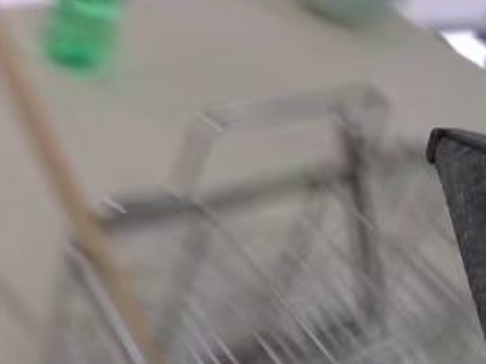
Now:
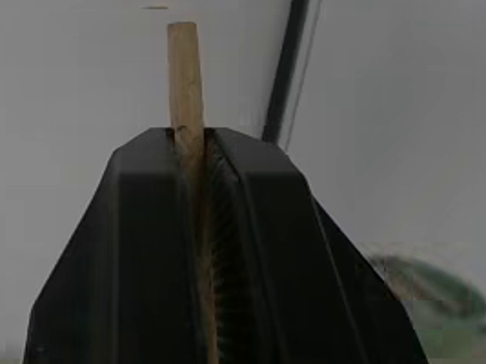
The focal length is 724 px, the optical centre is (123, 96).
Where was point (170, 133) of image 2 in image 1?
on the gripper
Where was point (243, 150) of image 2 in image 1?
on the gripper
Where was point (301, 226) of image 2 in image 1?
on the gripper
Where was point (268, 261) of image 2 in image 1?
on the gripper
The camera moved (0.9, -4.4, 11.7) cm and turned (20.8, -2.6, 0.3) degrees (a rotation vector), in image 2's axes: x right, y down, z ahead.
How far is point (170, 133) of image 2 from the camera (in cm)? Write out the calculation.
Same point in image 1: it moves with the camera, so can't triangulate
Depth by eye ≈ 9.7 cm
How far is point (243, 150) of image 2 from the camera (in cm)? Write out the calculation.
Same point in image 1: it moves with the camera, so can't triangulate
Depth by eye ≈ 8.5 cm
